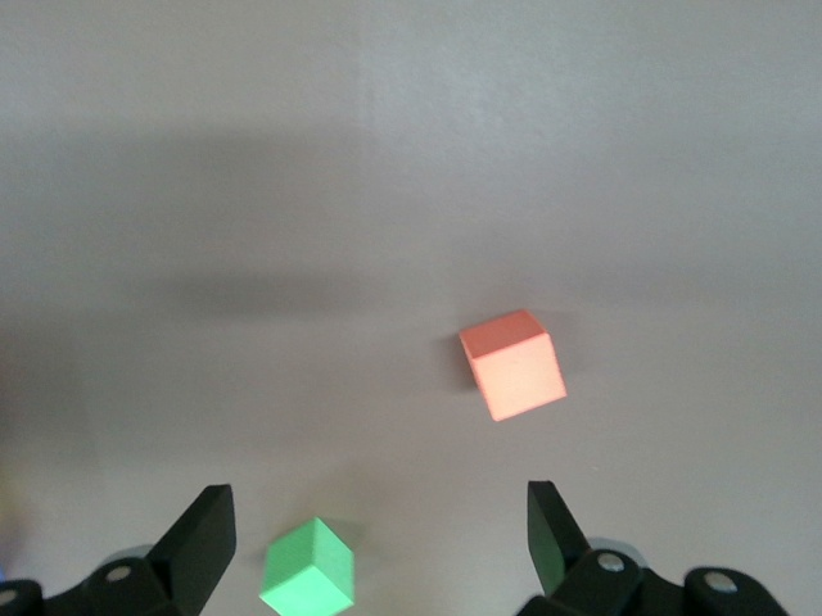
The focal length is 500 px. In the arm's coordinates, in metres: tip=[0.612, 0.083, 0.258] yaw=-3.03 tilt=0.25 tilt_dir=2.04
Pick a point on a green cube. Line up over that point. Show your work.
Green cube: at (310, 566)
Spot straight below the gripper: (369, 275)
Gap right in the image ≈ -0.062 m
Gap up in the image ≈ -0.250 m
Image right, in the arm's axes = (cos(yaw), sin(yaw)) = (cos(-3.03), sin(-3.03)) = (-0.994, -0.111)
Image up, in the arm's axes = (-sin(yaw), cos(yaw)) = (0.111, -0.994)
Move = gap right * image right + gap up * image up = -0.062 * (-0.994, -0.111) + (-0.250) * (0.111, -0.994) = (0.034, 0.255) m
New position = tip + move = (0.612, 0.083) + (0.034, 0.255) = (0.646, 0.338) m
Length of the move = sqrt(0.034^2 + 0.255^2) = 0.257 m
Lined up to begin with (within 0.02 m)? 0.257 >= 0.02, so no
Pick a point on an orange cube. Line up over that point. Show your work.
Orange cube: at (514, 365)
Spot straight below the gripper: (369, 275)
Gap right in the image ≈ 0.110 m
Gap up in the image ≈ -0.061 m
Image right, in the arm's axes = (cos(yaw), sin(yaw)) = (cos(-3.03), sin(-3.03)) = (-0.994, -0.111)
Image up, in the arm's axes = (-sin(yaw), cos(yaw)) = (0.111, -0.994)
Move = gap right * image right + gap up * image up = 0.110 * (-0.994, -0.111) + (-0.061) * (0.111, -0.994) = (-0.116, 0.048) m
New position = tip + move = (0.612, 0.083) + (-0.116, 0.048) = (0.496, 0.131) m
Length of the move = sqrt((-0.116)^2 + 0.048^2) = 0.126 m
Lined up to begin with (within 0.02 m)? 0.126 >= 0.02, so no
